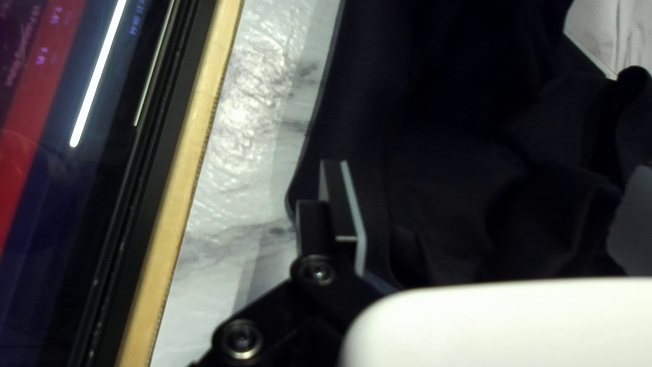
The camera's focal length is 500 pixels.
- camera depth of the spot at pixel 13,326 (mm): 141
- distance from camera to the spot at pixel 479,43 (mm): 253
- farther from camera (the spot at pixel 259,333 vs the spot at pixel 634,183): spot at pixel 634,183
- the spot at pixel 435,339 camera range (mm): 75
